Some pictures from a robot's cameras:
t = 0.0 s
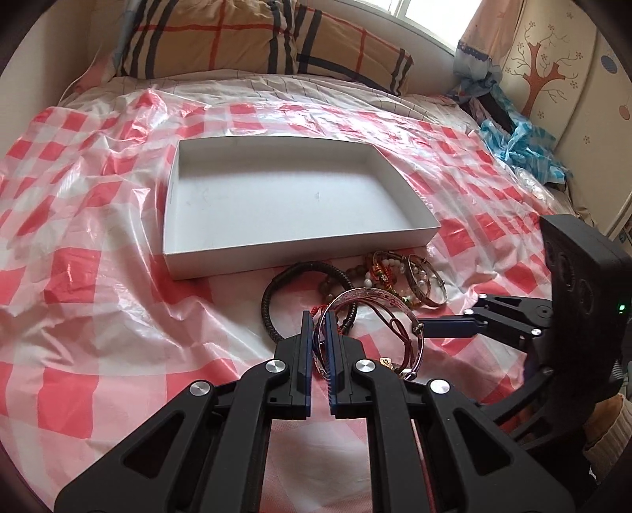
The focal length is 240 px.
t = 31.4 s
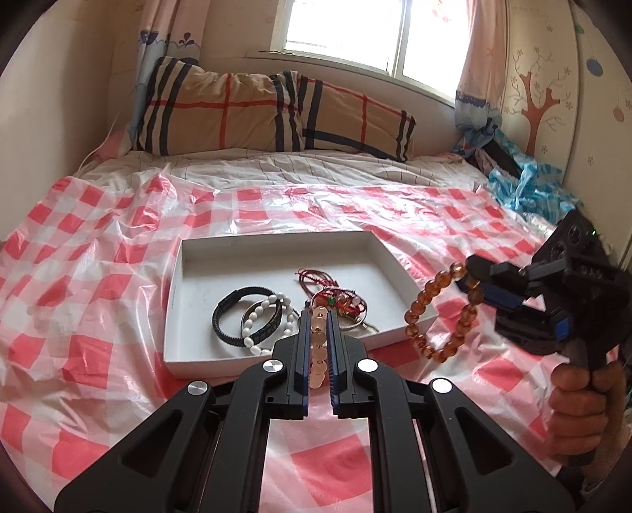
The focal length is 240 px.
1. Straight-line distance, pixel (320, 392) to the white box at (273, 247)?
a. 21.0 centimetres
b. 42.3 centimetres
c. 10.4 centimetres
a. 21.0 centimetres
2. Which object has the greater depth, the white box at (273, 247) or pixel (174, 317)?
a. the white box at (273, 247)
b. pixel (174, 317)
a. the white box at (273, 247)
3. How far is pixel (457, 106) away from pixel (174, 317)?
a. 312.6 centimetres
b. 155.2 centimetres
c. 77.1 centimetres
b. 155.2 centimetres
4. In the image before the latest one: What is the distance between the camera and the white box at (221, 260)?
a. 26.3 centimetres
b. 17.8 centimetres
b. 17.8 centimetres
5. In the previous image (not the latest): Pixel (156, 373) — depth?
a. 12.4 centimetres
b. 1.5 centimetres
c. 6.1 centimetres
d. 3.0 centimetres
a. 12.4 centimetres
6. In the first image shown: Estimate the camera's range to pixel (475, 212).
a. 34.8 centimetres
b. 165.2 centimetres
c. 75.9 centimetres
a. 34.8 centimetres
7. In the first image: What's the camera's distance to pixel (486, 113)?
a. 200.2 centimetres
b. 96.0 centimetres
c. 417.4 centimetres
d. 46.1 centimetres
b. 96.0 centimetres
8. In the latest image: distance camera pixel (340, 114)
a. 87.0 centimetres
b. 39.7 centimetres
a. 87.0 centimetres
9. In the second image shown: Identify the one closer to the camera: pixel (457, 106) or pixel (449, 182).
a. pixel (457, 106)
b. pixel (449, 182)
b. pixel (449, 182)
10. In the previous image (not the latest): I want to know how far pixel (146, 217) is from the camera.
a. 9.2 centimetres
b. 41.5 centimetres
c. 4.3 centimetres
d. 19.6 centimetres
d. 19.6 centimetres
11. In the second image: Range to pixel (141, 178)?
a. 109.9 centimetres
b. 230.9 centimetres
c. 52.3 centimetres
c. 52.3 centimetres
